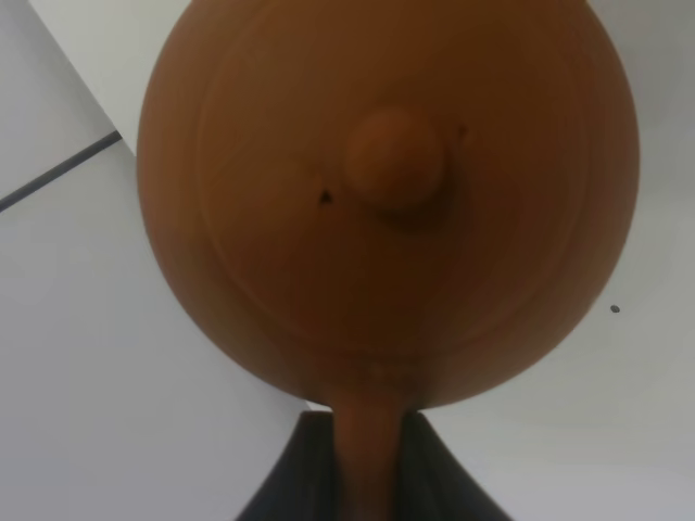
**Question:** What's the as-the-crow-flies distance from the point at (648, 334) to the point at (64, 403)? Answer in centimeters.
**Answer:** 25.2 cm

**Question:** Which is nearer to the camera, would you say: the point at (658, 156) or the point at (660, 407)?
**Answer:** The point at (658, 156)

**Question:** Depth reading at the point at (87, 392)? Answer in centimeters.
**Answer:** 30.9 cm

**Question:** which one is more distant the point at (630, 389) or the point at (668, 192)
**Answer:** The point at (630, 389)

**Question:** Quick one: depth of the point at (64, 403)? Answer in centimeters.
**Answer:** 31.1 cm

